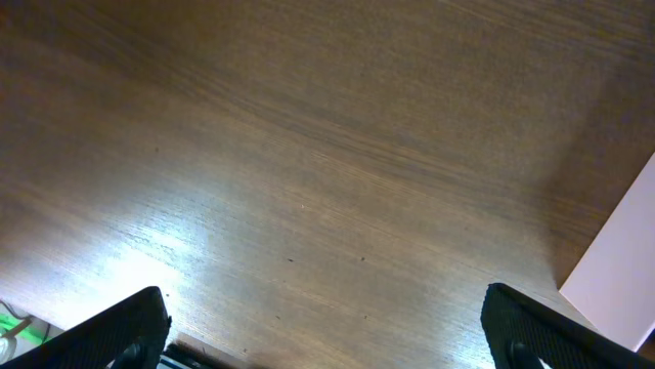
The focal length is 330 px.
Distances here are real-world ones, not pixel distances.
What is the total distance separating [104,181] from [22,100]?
0.151 m

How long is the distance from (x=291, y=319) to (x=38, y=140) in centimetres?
40.2

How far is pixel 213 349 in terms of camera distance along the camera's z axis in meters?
0.434

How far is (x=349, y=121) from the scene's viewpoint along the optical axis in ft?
1.159

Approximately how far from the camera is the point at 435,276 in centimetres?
36.4

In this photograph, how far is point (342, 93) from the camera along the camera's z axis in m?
0.350

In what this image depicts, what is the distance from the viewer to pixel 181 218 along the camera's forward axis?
0.410 metres

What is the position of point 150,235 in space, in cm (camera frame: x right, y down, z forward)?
(-22.8, 6.3, 42.3)

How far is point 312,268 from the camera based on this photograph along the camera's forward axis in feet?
1.276

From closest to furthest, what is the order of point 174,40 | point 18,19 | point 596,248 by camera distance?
point 596,248
point 174,40
point 18,19

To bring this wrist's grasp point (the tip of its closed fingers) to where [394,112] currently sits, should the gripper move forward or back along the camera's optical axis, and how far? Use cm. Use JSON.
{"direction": "forward", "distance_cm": 24.8}

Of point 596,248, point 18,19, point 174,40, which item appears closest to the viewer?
point 596,248

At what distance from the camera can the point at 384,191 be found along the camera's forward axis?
359mm

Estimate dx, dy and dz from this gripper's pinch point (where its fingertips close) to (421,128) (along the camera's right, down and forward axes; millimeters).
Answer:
(96, -92, 246)

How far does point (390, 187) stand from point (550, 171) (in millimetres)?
156

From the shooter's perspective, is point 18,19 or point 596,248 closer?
point 596,248

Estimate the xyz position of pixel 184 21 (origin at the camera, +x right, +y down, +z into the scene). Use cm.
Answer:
(-16.1, -18.4, 36.8)

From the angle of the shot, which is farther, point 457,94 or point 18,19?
point 18,19

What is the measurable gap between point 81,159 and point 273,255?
280 mm

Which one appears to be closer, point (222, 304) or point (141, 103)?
point (141, 103)

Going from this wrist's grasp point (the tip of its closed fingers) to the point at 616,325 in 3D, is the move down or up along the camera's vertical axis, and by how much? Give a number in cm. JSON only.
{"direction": "down", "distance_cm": 7.7}

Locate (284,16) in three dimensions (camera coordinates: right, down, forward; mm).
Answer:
(-47, -177, 348)

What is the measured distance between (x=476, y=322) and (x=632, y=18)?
325mm

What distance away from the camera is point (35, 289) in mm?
474

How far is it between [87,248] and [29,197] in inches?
4.23

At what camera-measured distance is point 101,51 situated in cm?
39.3

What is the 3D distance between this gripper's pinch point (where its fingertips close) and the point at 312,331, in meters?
0.340
